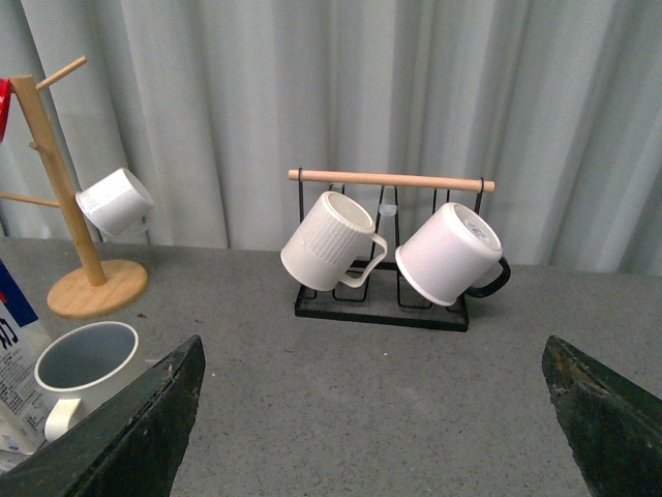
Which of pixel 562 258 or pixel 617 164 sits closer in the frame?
pixel 617 164

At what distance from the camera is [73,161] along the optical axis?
618mm

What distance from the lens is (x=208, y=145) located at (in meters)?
0.613

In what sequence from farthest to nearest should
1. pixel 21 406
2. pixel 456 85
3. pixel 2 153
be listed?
pixel 2 153 → pixel 456 85 → pixel 21 406

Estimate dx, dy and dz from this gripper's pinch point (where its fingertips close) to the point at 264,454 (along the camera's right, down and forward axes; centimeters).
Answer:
(-7.0, 16.2, 27.7)

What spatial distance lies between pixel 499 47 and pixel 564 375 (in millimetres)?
544

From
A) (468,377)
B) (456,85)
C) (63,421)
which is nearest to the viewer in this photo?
(63,421)

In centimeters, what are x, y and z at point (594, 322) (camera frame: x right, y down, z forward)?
(34.4, 9.0, 53.5)

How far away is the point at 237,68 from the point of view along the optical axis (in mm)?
554

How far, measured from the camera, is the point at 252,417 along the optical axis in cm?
41.0

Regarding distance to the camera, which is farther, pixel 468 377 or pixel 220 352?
pixel 220 352

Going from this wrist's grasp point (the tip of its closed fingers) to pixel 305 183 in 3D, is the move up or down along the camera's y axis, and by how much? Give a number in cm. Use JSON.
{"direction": "up", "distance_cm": 11.5}

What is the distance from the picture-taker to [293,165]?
609 mm

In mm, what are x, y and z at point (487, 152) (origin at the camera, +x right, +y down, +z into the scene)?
(231, -149, 607)

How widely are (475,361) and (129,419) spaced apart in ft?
1.516

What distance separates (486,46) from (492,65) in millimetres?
28

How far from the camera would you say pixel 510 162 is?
617 millimetres

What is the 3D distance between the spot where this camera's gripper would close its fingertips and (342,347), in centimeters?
40.6

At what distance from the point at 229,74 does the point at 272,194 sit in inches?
7.08

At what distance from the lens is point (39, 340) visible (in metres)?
0.381

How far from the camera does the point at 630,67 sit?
21.07 inches

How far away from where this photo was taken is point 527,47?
0.541 meters

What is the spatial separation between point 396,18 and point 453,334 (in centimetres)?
39.6

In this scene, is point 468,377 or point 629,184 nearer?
point 468,377

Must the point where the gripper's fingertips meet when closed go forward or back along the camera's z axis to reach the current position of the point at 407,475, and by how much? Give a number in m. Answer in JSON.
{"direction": "forward", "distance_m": 0.259}

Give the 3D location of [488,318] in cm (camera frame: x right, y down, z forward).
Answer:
(20.7, 8.6, 54.3)

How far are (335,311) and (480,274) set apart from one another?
188 millimetres
